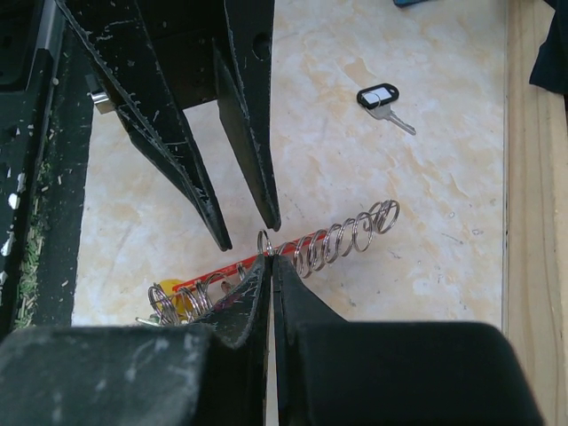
Prompt: What's the distance to point x=190, y=299 from the camera position?
(a) 45 mm
(b) 98 mm
(c) 212 mm
Response: (c)

Prompt: Let me know the depth of point x=74, y=61.
(a) 318 mm
(b) 470 mm
(c) 146 mm
(d) 215 mm
Response: (a)

Prompt: Say which is more distant from the camera: point x=452, y=232 or point x=84, y=18.
(a) point x=84, y=18
(b) point x=452, y=232
Response: (b)

Prompt: Compare the depth of point x=360, y=71 and point x=100, y=194. Which is farther?
(a) point x=100, y=194
(b) point x=360, y=71
Response: (b)

